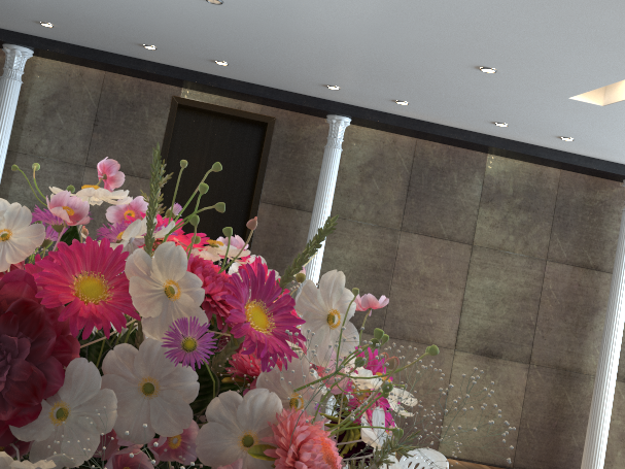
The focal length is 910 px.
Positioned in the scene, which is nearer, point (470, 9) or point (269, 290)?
point (269, 290)

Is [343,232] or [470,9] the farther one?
[343,232]

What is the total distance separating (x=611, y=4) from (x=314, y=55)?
8.30 feet

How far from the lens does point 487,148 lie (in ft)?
28.3

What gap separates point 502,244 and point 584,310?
1.03 metres

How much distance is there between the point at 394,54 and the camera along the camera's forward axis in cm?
618

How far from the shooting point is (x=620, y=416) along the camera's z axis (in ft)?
30.0

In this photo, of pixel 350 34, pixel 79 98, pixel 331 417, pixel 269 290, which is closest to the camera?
pixel 269 290

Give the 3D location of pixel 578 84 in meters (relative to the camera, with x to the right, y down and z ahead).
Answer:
(1.75, -1.00, 6.13)

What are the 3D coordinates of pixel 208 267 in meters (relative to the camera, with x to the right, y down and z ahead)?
(-0.08, 0.02, 0.67)

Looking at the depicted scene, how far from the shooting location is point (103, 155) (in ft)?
26.9

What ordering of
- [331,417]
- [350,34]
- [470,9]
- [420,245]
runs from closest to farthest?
[331,417] < [470,9] < [350,34] < [420,245]

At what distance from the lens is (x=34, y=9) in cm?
672

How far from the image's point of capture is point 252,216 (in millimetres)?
8457

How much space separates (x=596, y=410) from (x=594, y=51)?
14.7ft

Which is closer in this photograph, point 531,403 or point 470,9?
point 470,9

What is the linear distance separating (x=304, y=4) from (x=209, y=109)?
10.2ft

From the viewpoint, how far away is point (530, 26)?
5.09m

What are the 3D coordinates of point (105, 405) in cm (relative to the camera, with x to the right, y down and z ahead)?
(-13, 10, 56)

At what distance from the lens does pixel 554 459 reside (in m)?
9.02

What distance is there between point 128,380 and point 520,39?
5109 mm

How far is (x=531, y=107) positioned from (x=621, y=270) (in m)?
2.53

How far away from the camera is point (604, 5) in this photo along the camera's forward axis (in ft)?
15.0
